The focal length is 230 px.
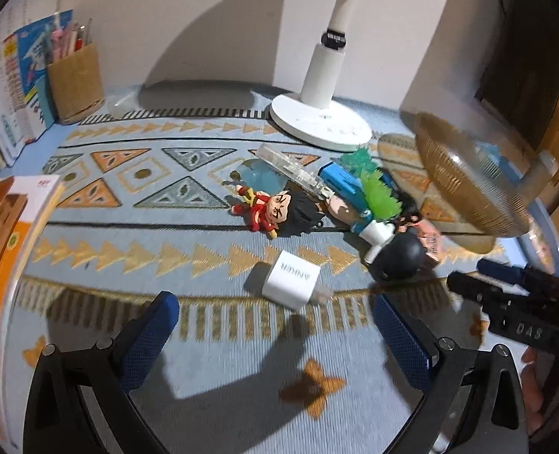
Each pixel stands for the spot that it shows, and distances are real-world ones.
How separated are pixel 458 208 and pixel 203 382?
0.327 metres

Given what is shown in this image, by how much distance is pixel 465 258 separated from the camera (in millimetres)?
224

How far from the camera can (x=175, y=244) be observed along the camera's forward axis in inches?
6.48

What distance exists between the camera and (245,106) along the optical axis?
0.318 m

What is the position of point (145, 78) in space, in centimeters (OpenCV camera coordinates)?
(-23.8, -26.7, 30.4)

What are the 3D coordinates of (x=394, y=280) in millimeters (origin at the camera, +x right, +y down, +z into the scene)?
(97, 45, 177)

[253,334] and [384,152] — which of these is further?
[384,152]

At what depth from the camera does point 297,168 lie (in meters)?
0.204

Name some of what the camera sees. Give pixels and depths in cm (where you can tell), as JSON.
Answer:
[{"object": "pencil cup", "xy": [74, 83]}, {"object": "patterned mat", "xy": [164, 246], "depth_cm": 16.1}, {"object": "clear plastic case", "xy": [296, 168]}, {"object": "white Anker charger cube", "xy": [291, 278], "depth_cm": 13.8}, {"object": "blue stick", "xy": [338, 176], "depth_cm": 21.4}, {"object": "red-clad figurine", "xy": [274, 210], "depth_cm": 17.4}]

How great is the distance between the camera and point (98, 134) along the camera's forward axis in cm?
22.7

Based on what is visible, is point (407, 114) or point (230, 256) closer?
point (230, 256)

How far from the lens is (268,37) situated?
28.8cm

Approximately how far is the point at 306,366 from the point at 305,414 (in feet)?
0.112

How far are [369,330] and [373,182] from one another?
0.123 metres

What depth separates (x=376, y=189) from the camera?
0.615 feet

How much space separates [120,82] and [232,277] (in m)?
0.419

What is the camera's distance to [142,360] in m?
0.067

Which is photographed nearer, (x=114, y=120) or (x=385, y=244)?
(x=385, y=244)
